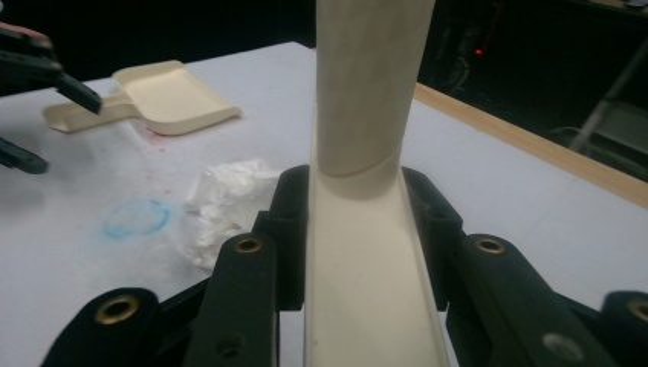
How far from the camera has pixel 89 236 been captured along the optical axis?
256mm

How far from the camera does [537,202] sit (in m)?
0.327

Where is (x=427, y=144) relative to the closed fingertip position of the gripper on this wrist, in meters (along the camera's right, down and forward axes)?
(0.114, -0.052, 0.281)

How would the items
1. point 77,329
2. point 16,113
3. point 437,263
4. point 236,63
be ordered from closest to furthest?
point 77,329, point 437,263, point 16,113, point 236,63

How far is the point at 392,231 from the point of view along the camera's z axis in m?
0.084

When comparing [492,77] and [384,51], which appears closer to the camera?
[384,51]

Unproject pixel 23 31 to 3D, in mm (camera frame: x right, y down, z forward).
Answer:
(-271, -137, 299)

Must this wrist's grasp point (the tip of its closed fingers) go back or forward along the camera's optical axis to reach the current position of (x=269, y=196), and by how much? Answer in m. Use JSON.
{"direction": "forward", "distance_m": 0.115}

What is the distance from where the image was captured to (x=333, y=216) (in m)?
0.088

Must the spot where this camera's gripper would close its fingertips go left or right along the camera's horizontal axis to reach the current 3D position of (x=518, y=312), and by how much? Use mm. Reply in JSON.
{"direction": "right", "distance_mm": 23}

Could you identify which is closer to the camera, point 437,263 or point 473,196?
point 437,263

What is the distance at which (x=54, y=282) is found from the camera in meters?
0.225

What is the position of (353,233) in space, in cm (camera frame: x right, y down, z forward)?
(0.8, 1.3, 8.4)

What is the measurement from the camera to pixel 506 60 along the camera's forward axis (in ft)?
5.494

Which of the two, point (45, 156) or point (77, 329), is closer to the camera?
point (77, 329)

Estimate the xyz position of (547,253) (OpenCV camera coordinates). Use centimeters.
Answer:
(18.9, 5.9, 27.7)

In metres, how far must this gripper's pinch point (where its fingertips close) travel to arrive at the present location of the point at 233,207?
0.140

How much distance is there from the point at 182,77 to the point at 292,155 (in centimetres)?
24.9

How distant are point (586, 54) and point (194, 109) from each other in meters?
1.597

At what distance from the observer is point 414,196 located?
0.091 m

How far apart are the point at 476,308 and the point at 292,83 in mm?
472

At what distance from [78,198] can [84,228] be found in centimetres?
4.2

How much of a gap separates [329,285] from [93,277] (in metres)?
0.228

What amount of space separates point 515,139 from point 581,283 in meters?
0.248

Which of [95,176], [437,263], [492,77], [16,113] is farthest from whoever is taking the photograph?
[492,77]

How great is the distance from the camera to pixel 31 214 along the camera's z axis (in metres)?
0.269

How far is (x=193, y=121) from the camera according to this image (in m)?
0.368
